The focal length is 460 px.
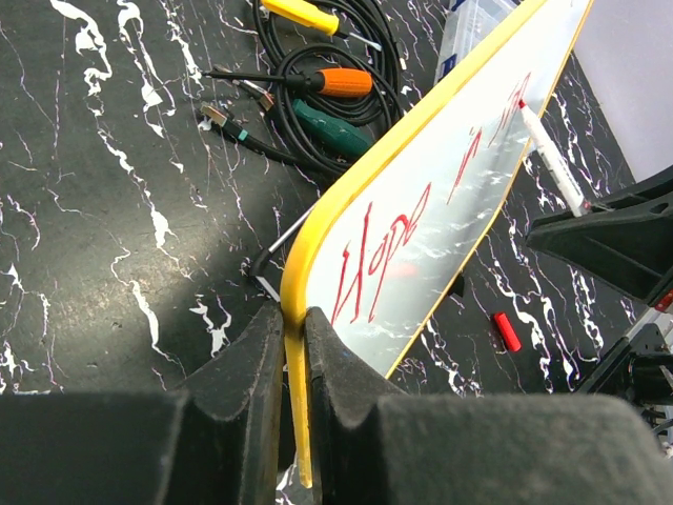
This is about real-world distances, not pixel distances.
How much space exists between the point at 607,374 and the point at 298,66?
51.2cm

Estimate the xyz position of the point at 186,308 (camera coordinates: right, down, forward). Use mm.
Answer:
(-113, 42, 333)

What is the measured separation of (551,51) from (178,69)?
28.0 cm

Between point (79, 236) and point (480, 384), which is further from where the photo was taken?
point (480, 384)

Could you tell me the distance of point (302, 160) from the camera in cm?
41.3

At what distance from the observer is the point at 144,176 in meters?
0.339

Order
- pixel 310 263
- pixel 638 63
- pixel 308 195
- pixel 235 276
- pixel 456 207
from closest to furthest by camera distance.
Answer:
pixel 310 263 → pixel 456 207 → pixel 235 276 → pixel 308 195 → pixel 638 63

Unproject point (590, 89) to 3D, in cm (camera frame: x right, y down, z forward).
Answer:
(39.9, -25.7, 74.8)

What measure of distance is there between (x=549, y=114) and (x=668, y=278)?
44.2 cm

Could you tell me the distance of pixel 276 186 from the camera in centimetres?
39.9

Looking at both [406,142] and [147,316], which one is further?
[147,316]

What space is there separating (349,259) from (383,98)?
1.189 ft

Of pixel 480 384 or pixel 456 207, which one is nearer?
pixel 456 207

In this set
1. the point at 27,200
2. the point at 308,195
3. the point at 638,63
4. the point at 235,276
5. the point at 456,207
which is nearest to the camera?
the point at 456,207

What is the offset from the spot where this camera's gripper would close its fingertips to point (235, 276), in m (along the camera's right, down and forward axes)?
(-0.067, 0.000, 0.211)

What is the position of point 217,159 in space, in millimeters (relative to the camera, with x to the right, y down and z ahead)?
(-100, -78, 375)

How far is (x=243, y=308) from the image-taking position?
357mm

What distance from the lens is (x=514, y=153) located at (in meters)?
0.321

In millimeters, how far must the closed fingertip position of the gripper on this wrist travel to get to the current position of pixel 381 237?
46

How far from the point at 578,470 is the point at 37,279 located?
13.07 inches

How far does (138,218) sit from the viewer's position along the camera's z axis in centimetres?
32.9

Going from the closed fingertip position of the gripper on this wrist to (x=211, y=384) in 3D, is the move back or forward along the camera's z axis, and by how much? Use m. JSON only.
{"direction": "back", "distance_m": 0.071}

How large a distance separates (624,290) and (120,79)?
39.3cm

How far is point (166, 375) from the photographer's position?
1.032 feet

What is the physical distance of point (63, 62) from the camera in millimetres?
325

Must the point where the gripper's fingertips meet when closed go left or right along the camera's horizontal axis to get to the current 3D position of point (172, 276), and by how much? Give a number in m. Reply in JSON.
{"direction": "left", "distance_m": 0.109}

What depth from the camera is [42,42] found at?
1.049 feet
